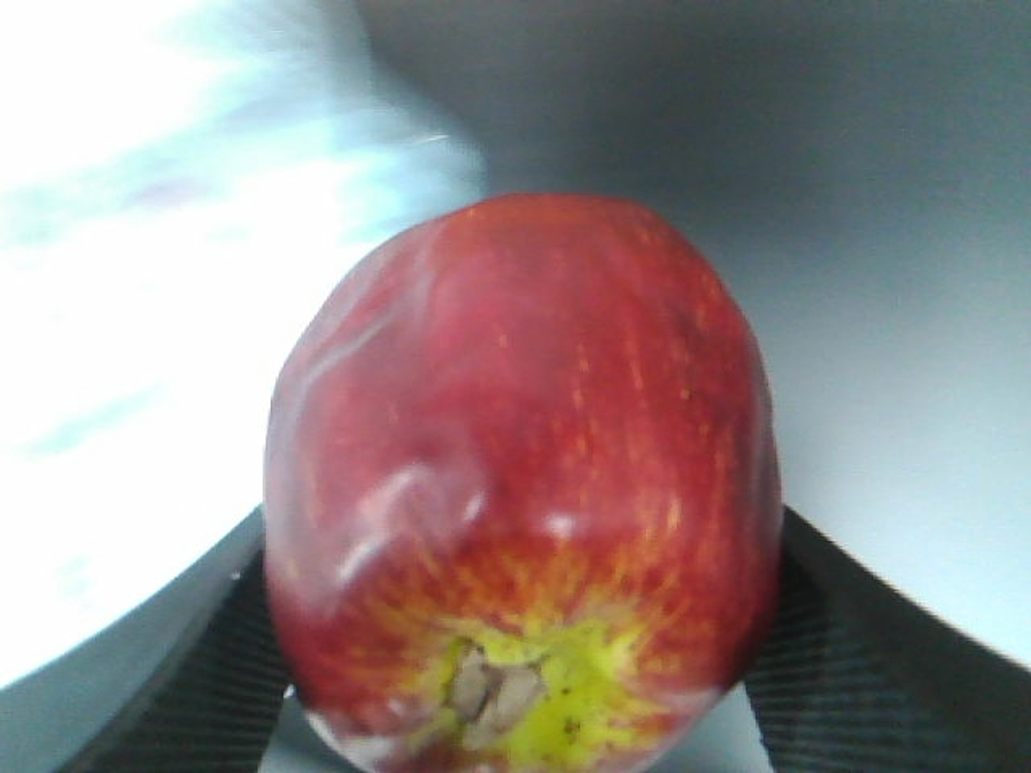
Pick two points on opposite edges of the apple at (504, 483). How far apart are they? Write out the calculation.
Physical size ≈ 6.3 cm
Edges: (264, 483), (778, 483)
Apparent size = 778 − 264 = 514 px
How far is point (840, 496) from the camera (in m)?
0.264
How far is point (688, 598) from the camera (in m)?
0.087
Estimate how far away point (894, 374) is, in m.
0.244
